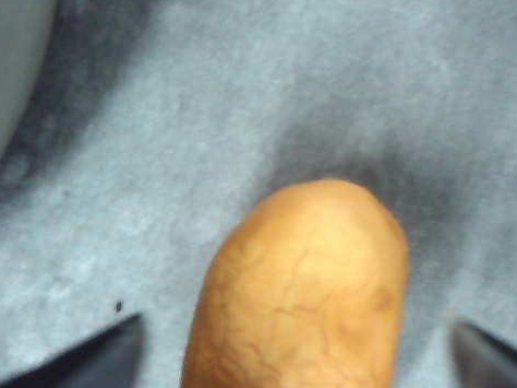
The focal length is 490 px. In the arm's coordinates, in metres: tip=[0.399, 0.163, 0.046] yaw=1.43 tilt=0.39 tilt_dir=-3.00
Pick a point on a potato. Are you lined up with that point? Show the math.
Potato: pixel (292, 341)
Going straight down, the gripper lands at: (306, 325)
Gap right in the picture ~ 0.000 m
Gap up in the picture ~ 0.000 m
Picture right, in the arm's axes = (cos(yaw), sin(yaw)) = (cos(1.43), sin(1.43)) = (0.140, 0.990)
Picture up, in the arm's axes = (-sin(yaw), cos(yaw)) = (-0.990, 0.140)
Move = gap right * picture right + gap up * picture up = 0.000 * (0.140, 0.990) + 0.000 * (-0.990, 0.140) = (0.000, 0.000) m
New position = tip + move = (0.399, 0.163) + (0.000, 0.000) = (0.399, 0.163) m
Distance to move = sqrt(0.000**2 + 0.000**2) = 0.000 m
Lined up (within 0.02 m)? 0.000 < 0.02, so yes
